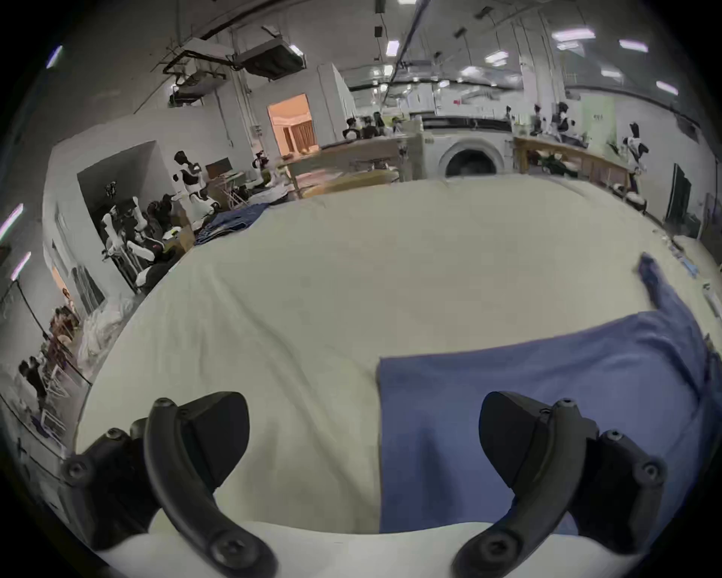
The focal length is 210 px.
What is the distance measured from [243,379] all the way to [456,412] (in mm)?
204

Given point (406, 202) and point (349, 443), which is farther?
point (406, 202)

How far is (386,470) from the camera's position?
11.3cm

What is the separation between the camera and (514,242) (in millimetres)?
282

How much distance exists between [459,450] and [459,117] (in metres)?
1.314

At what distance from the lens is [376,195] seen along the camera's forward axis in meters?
0.552

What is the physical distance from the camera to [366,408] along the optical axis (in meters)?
0.154

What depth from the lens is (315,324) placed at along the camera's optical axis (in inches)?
9.20

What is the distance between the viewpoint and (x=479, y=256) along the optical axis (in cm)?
27.0

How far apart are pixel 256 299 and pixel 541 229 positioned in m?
0.506

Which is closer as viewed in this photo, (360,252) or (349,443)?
(349,443)

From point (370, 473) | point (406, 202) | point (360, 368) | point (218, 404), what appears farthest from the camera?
point (406, 202)

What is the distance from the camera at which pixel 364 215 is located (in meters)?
0.447

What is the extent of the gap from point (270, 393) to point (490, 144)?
140.8cm

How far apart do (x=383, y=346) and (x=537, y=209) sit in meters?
0.482

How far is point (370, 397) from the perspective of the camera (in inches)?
6.34

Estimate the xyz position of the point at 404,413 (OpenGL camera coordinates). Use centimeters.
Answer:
(3.2, -9.4, -14.3)

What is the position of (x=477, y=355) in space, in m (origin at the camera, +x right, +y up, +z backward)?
(0.101, -0.058, -0.165)

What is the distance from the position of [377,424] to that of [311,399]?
2.44 inches

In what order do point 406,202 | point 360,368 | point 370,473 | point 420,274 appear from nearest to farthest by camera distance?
point 370,473
point 360,368
point 420,274
point 406,202

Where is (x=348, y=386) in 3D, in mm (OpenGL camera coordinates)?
(-12, -83, -172)

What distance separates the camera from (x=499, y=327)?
7.16 inches

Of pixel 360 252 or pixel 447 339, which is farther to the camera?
pixel 360 252
